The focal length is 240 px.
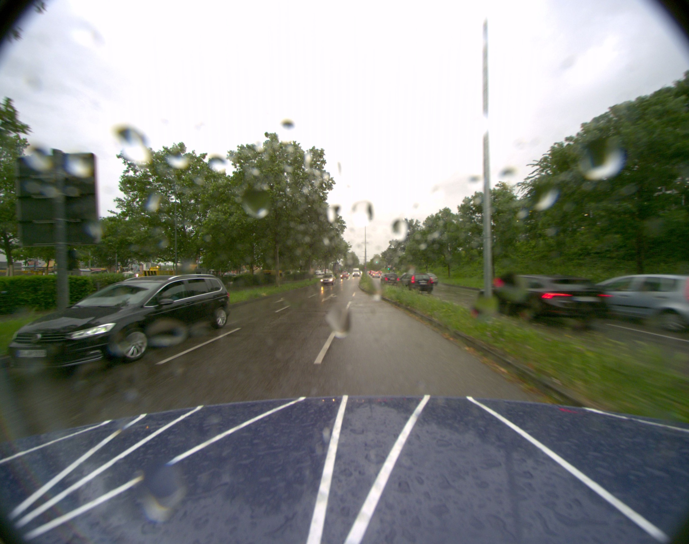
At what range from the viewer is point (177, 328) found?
18.4 ft

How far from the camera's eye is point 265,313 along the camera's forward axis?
10687 mm

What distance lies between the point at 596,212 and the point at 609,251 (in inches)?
574

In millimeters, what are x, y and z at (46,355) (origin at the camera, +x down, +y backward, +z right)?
(1310, -3909, -4839)

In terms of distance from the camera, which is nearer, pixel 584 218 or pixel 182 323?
pixel 182 323

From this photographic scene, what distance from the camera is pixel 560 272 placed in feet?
75.0

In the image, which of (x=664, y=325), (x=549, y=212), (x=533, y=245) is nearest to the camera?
(x=664, y=325)

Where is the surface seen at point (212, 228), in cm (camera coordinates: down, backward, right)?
(-372, -1942, -1068)

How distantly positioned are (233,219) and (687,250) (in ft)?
84.7

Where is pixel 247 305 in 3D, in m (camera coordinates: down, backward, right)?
(1.77, -13.92, -5.69)

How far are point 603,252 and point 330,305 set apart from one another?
26304 mm

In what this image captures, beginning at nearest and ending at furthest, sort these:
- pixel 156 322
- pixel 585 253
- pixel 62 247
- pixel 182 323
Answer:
1. pixel 156 322
2. pixel 182 323
3. pixel 62 247
4. pixel 585 253

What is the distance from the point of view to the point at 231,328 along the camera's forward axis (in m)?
7.78

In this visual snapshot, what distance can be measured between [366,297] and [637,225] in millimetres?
13370

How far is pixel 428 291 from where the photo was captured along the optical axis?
15.9m

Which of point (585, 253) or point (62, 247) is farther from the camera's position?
point (585, 253)

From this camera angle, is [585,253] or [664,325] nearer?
[664,325]

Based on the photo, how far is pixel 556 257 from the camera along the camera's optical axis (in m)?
27.3

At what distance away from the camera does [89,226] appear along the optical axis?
7.00 meters

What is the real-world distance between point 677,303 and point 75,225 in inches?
648

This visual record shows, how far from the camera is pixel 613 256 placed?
20693 mm

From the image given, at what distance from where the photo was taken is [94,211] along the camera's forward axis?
22.8 ft

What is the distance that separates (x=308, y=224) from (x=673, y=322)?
2287 cm
